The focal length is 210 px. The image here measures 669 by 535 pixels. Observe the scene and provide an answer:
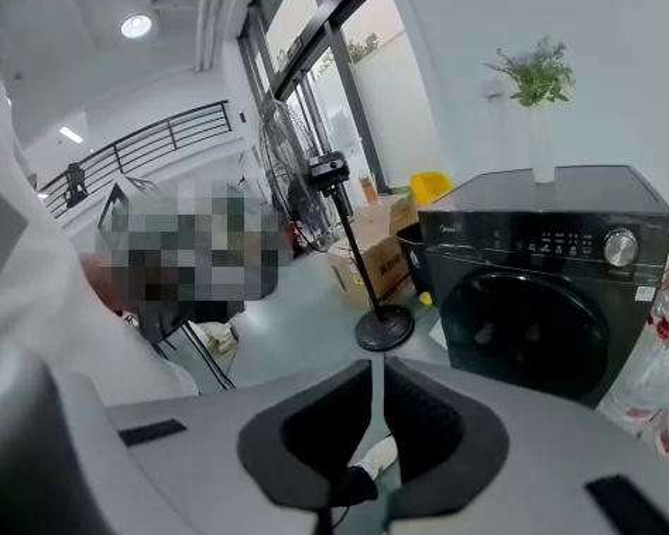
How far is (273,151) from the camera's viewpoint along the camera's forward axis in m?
3.815

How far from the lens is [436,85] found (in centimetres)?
85.0

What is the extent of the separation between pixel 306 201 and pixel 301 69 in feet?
5.979

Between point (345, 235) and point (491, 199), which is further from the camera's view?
point (345, 235)

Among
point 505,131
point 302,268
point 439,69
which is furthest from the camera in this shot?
point 302,268

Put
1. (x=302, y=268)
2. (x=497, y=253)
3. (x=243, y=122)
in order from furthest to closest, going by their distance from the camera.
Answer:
(x=243, y=122) > (x=302, y=268) > (x=497, y=253)

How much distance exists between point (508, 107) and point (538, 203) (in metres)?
0.787

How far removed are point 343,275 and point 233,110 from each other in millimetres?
4609

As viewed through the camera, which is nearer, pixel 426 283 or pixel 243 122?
pixel 426 283

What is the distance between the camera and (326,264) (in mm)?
2792

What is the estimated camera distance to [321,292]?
2222mm

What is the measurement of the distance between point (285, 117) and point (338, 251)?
8.680 feet

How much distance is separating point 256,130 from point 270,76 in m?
1.174

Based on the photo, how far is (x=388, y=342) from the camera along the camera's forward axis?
1258mm

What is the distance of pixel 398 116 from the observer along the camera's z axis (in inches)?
56.59

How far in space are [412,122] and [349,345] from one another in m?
1.721

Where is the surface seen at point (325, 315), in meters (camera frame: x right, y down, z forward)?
(-0.084, 0.416, 1.851)

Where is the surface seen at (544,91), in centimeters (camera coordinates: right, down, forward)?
(48.0, -43.0, 25.8)

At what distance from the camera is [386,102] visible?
147.2 cm

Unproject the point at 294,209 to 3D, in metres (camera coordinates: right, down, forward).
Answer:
(-0.634, -0.883, 3.252)

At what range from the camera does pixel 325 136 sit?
244.4 cm

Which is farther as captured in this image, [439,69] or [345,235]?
[345,235]

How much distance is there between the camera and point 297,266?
10.595 ft
